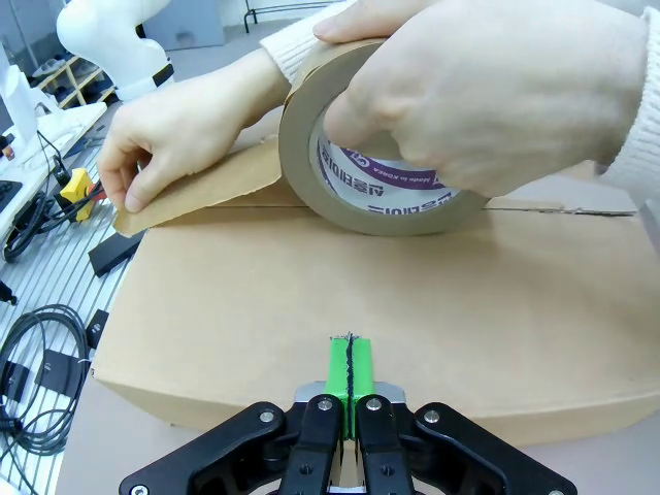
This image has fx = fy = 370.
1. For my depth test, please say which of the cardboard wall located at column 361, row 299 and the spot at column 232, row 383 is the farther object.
the cardboard wall located at column 361, row 299
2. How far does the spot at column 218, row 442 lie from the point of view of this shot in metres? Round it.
approx. 0.08 meters
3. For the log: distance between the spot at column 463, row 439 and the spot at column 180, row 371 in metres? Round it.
approx. 0.14 meters
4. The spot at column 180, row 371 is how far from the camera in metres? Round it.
approx. 0.17 meters
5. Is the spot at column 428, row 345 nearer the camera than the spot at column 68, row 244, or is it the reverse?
the spot at column 428, row 345
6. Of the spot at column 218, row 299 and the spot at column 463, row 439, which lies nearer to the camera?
the spot at column 463, row 439
